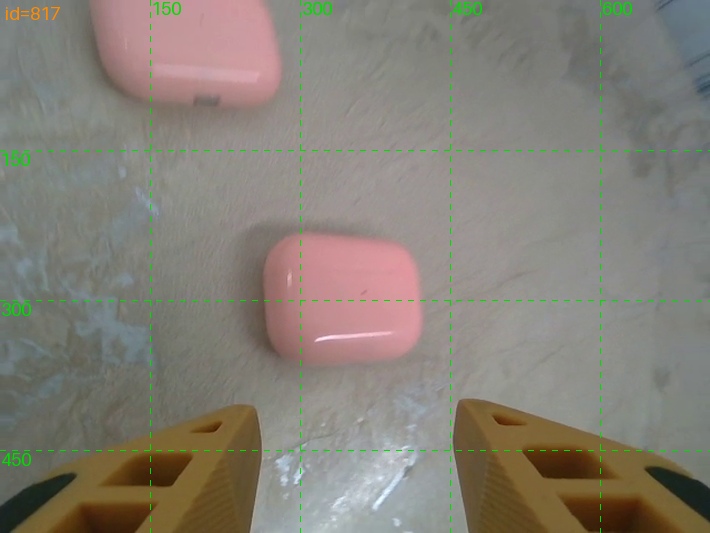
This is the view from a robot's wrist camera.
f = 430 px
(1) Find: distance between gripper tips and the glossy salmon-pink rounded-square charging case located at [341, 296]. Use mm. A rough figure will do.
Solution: 54 millimetres
